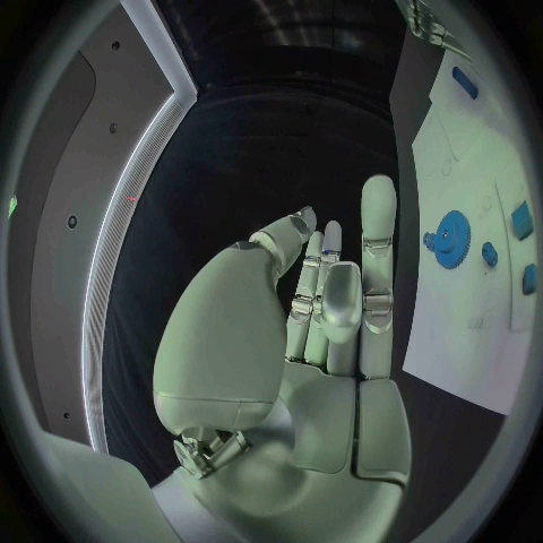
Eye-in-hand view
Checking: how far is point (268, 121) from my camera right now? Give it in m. 0.79 metres.
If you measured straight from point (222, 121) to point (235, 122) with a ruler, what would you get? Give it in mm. 149 millimetres.
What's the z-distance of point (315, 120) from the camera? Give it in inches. 28 inches.
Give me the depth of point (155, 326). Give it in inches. 28 inches.
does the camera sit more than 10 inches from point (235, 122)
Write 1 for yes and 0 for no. 1
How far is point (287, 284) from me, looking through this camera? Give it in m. 0.57 metres.
